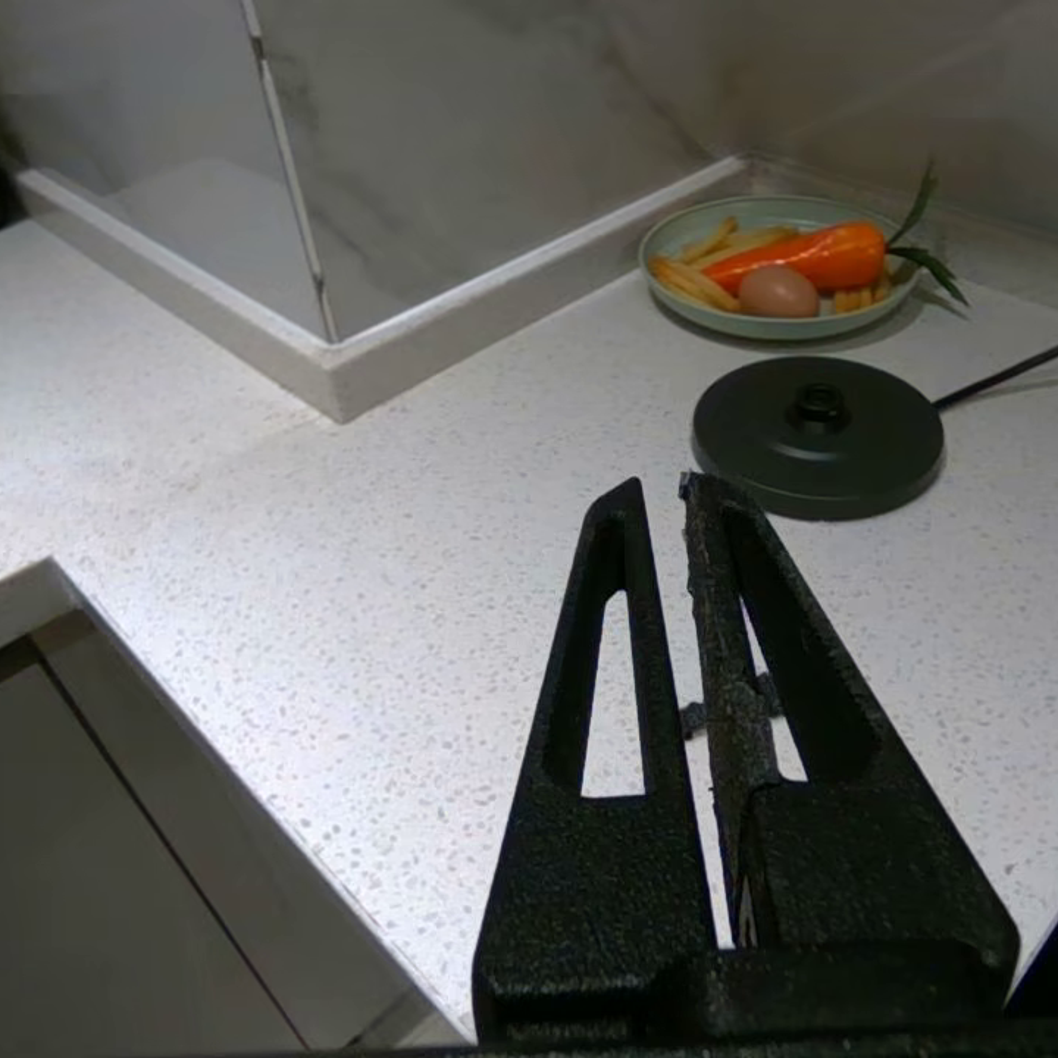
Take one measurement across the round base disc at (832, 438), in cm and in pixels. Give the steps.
Real size ≈ 13.7 cm
Opposite edges: (692, 438), (942, 438)
Size in the image = 942 - 692 = 250 px
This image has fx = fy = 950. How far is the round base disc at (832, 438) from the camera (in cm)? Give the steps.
Depth = focal length · real size / size in the image = 950 · 13.7 / 250 = 52.1 cm
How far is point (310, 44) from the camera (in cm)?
47.7
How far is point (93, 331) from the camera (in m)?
0.685
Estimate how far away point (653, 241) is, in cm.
70.1
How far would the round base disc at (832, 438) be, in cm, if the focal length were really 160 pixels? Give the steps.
Depth = focal length · real size / size in the image = 160 · 13.7 / 250 = 8.8 cm
